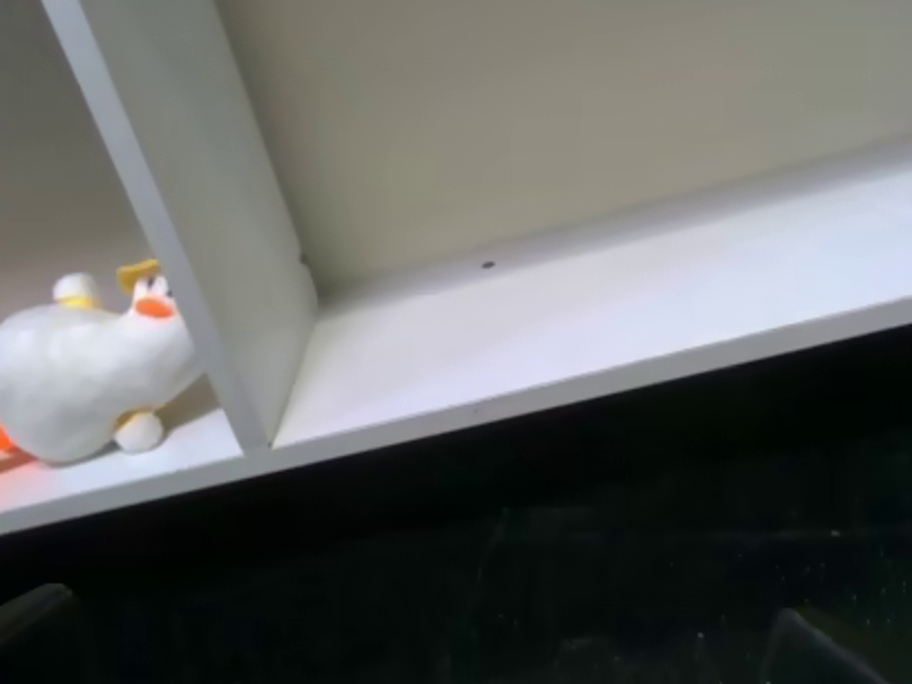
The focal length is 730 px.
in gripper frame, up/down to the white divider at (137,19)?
That's 6 centimeters up, gripper frame.
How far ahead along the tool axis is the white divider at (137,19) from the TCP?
I'd say 25 centimeters.
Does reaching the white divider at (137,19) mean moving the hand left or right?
Left for the white divider at (137,19).
